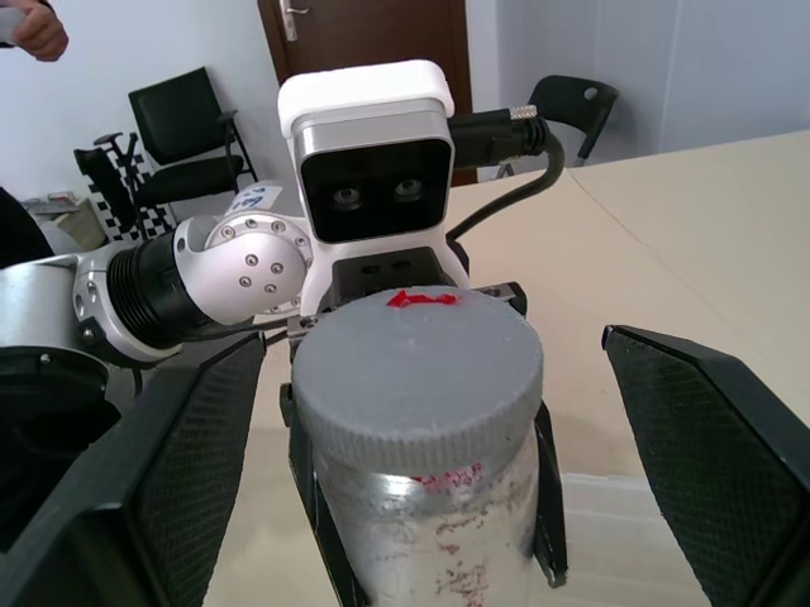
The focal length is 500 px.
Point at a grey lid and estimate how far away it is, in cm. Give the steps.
Pixel: (420, 388)
Endpoints: (295, 394), (542, 367)
Size in the image = √((542 − 295)² + (394 − 367)²) = 248 px
Actual size ≈ 4.2 cm
Depth = focal length × actual size / size in the image = 500 × 4.2 / 248 = 8.5 cm
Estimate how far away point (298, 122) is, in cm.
12.7
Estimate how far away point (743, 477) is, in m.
0.064
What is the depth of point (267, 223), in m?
0.229
